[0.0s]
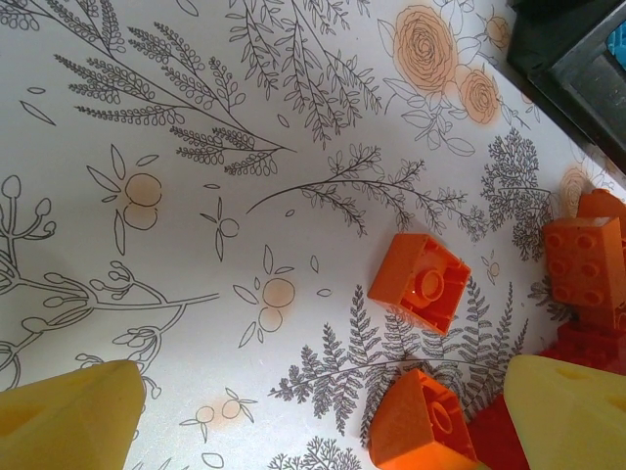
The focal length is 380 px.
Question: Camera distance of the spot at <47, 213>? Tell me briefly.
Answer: About 0.105 m from the camera.

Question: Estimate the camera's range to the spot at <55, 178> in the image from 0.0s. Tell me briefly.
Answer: Roughly 0.106 m from the viewpoint.

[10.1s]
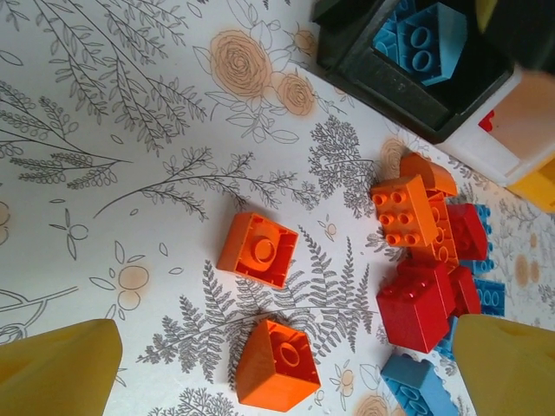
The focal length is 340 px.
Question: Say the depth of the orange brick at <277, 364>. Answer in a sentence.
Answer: The depth is 0.166 m.

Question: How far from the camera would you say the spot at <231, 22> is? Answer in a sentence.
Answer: It's roughly 0.192 m from the lens.

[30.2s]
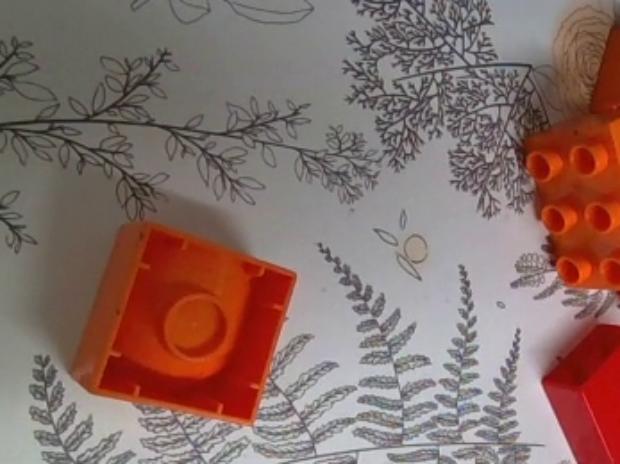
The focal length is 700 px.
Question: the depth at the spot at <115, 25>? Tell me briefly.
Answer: Depth: 0.146 m.

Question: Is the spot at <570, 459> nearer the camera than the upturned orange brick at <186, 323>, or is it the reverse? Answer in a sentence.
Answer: It looks like the upturned orange brick at <186, 323> is nearer.

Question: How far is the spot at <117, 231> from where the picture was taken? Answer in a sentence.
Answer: It's about 0.145 m away.

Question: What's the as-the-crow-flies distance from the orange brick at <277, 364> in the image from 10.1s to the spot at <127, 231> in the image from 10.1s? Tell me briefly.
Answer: About 0.096 m, straight-line.

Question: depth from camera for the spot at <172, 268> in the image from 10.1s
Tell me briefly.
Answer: 0.163 m, roughly.

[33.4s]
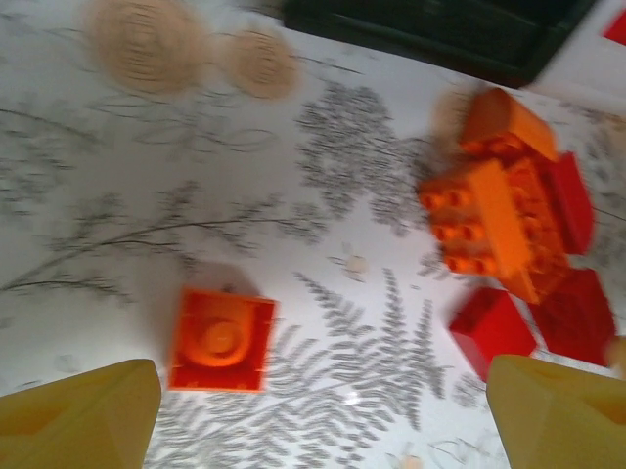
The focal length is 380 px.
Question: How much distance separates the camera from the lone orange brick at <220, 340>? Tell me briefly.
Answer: 0.126 m from the camera.

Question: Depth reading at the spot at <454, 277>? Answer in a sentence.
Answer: Its depth is about 0.189 m.

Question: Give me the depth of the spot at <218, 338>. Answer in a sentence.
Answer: I'd estimate 0.126 m.

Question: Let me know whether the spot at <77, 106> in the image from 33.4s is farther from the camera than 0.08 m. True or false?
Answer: True.

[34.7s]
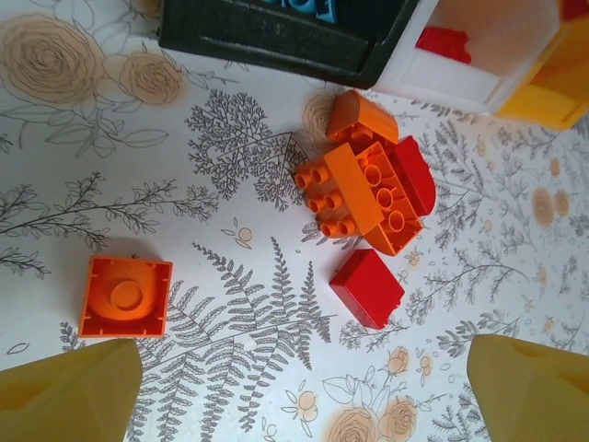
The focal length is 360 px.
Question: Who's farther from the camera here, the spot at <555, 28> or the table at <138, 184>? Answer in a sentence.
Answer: The farther one is the spot at <555, 28>.

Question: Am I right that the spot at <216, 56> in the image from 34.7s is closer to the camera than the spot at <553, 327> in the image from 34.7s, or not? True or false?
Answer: True.

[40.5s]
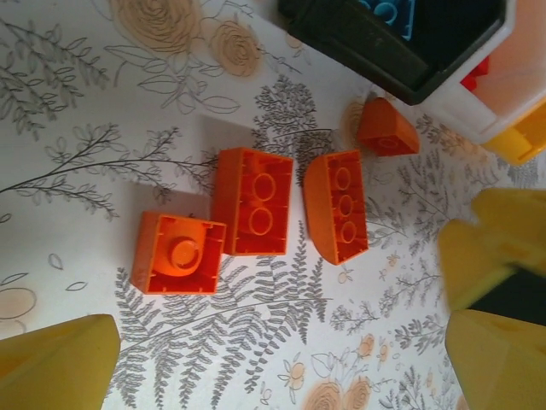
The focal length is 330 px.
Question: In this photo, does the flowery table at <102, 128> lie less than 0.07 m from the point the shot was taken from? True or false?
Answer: False.

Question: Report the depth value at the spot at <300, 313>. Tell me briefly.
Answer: Roughly 0.206 m.

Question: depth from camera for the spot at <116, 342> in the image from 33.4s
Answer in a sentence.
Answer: It's 0.128 m away.

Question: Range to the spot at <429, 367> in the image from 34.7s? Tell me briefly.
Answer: Around 0.252 m.

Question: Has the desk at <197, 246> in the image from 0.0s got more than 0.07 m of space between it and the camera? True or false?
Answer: True.

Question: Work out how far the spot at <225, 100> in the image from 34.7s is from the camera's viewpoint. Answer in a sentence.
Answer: It's about 0.194 m away.

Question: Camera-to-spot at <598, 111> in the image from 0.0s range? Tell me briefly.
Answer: Looks like 0.189 m.

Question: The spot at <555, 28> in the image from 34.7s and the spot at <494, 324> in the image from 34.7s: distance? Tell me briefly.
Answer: Around 0.221 m.

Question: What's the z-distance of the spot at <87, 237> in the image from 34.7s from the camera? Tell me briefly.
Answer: About 0.155 m from the camera.

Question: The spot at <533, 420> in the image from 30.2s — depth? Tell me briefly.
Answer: Roughly 0.196 m from the viewpoint.

